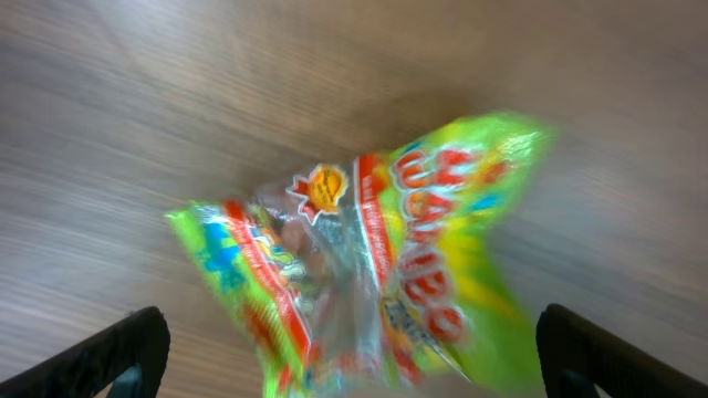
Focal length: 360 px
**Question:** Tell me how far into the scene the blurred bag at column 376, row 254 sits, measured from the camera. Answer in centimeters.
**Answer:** 16.4

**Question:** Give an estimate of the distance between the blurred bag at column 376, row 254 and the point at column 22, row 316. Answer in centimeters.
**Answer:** 20.3

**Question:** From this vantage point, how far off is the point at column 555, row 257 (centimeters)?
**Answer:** 21.0

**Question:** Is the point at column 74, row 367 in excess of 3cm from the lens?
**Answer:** yep

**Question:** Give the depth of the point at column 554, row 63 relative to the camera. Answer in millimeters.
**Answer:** 178

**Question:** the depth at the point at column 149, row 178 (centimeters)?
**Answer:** 18.3

